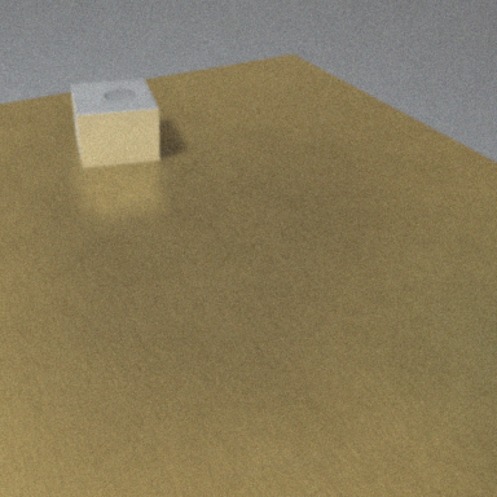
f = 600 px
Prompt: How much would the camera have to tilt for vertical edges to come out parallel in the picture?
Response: 37 deg

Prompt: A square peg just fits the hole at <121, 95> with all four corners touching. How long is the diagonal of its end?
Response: 3.8 cm

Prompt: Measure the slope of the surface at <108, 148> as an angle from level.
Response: 90 deg

